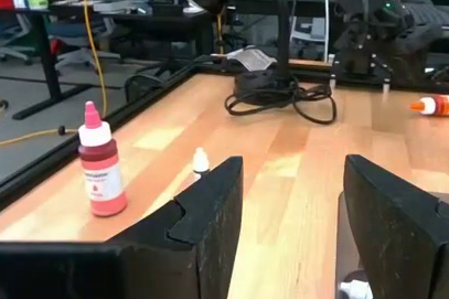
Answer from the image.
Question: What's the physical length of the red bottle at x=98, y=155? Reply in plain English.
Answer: 11.9 centimeters, roughly.

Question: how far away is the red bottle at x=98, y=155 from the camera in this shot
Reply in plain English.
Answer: The camera is 34.0 centimeters from the red bottle at x=98, y=155.

